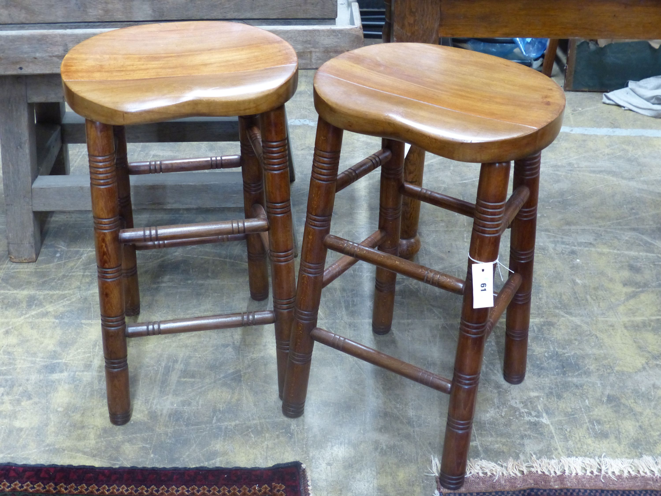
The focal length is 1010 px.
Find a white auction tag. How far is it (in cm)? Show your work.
Location: (482, 285)
Edges: (482, 307), (483, 263)
Apparent size = √((483 - 482)² + (307 - 263)²) = 44 px
Physical size ≈ 7.4 cm
Depth = focal length · physical size / apparent size = 1010 · 7.4 / 44 = 169.9 cm
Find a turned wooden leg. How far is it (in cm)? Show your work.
Location: (474, 323)
Edges: (450, 487), (495, 165)
Apparent size = √((495 - 450)² + (487 - 165)²) = 325 px
Physical size ≈ 56.5 cm
Depth = focal length · physical size / apparent size = 1010 · 56.5 / 325 = 175.6 cm
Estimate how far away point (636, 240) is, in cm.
258.6
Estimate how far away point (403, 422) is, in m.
2.014
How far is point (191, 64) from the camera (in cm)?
179.2
